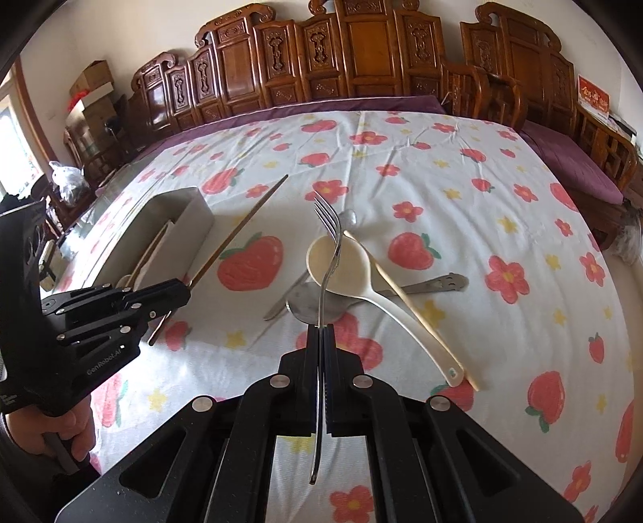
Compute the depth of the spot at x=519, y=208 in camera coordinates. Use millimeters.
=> 244mm
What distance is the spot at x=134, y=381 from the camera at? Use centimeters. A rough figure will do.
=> 19cm
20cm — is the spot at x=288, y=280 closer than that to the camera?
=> no
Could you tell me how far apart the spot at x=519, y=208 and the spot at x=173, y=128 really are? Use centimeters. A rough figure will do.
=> 183cm
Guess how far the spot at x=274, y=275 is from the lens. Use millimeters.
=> 245mm
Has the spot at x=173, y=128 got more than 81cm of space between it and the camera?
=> yes
